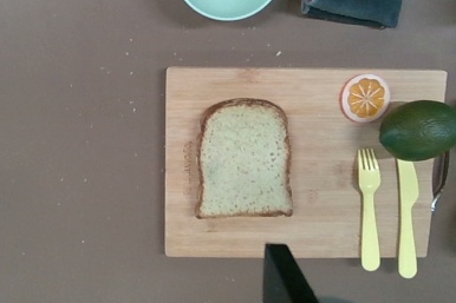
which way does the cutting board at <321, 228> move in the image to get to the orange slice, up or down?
up
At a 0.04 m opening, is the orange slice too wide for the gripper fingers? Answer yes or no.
Yes
